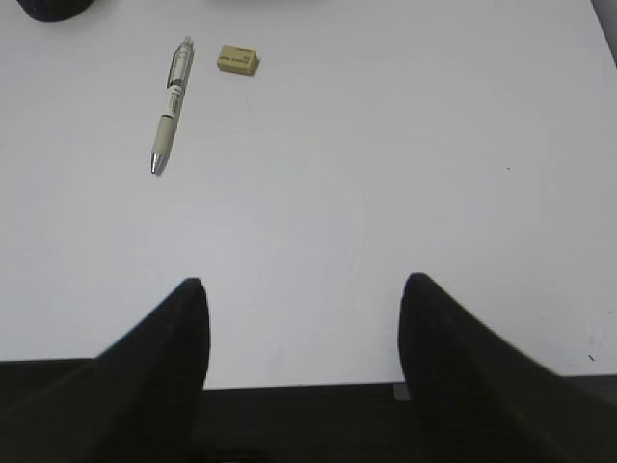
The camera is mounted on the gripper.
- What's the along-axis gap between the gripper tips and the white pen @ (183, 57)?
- Close to 35.5 centimetres.
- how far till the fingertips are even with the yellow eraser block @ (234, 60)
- Something like 33.8 centimetres.
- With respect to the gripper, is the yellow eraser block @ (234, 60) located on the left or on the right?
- The answer is left.
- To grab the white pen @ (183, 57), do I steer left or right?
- Left, that's it.
